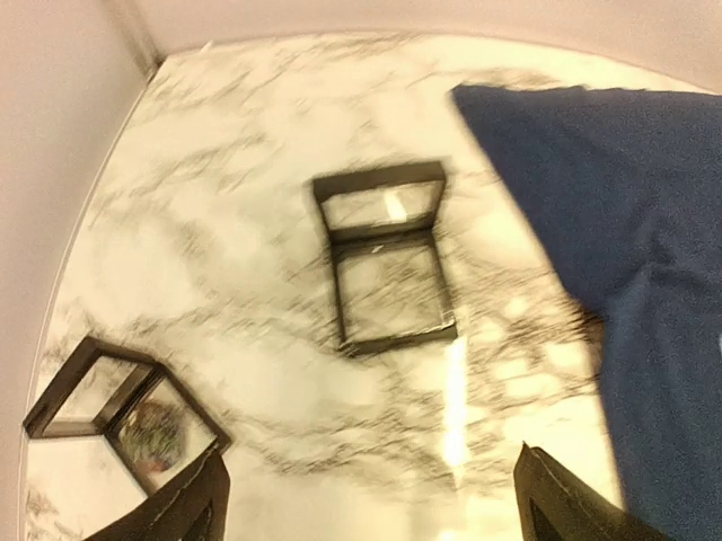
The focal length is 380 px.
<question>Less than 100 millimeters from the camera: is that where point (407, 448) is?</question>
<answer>No.</answer>
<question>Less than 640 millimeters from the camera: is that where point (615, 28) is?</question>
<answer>Yes.</answer>
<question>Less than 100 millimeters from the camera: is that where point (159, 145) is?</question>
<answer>No.</answer>
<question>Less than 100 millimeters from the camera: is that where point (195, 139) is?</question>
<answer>No.</answer>
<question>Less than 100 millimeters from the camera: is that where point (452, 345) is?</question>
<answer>No.</answer>
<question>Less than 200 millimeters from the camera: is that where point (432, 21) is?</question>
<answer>No.</answer>
